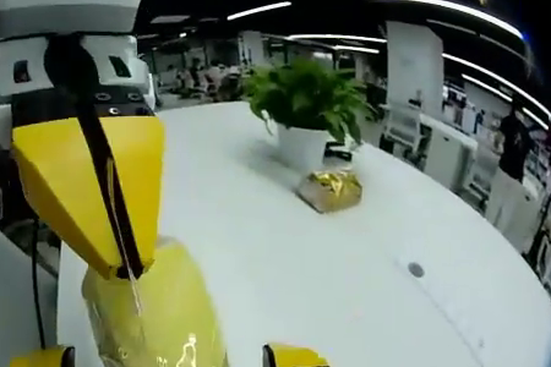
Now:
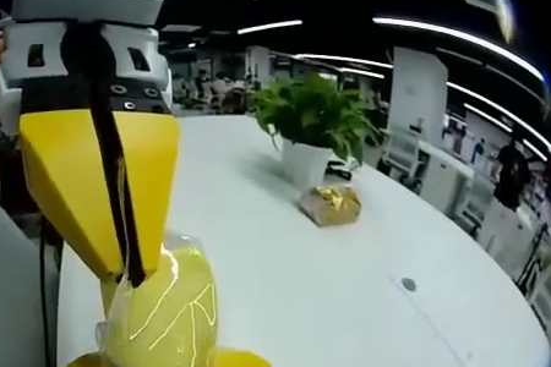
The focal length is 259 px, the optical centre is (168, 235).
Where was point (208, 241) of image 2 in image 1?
[204, 237]
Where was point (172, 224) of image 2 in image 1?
[167, 222]
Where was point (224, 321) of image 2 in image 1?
[221, 320]
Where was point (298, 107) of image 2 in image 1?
[289, 90]
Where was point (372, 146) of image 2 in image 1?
[373, 122]
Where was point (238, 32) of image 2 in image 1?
[227, 18]
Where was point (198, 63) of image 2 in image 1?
[192, 51]
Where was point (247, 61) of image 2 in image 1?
[241, 46]
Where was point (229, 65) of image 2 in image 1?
[222, 51]
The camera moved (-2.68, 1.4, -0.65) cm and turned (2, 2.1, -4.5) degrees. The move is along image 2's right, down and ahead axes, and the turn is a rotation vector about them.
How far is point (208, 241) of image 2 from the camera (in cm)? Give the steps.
In image 1: (204, 237)
Lens distortion: small
Without the rotation = (204, 237) rotated by (-2, -2.1, 4.5) degrees = (194, 248)
Parallax in x = 194 - 208 = -14 px
Pixels from centre = 194 - 168 = 26 px
Depth = (focal length * move right - pixels from centre * move ahead) / parallax = (259 * (-2.68) - 26 * (-0.65)) / (-14) = (-694.12 - (-16.9)) / (-14) = -677.22 / (-14) = 48.4 cm
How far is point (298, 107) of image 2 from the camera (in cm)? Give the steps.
In image 1: (289, 90)
Lens distortion: too large to triangulate
Depth by eye: about 54.3 cm
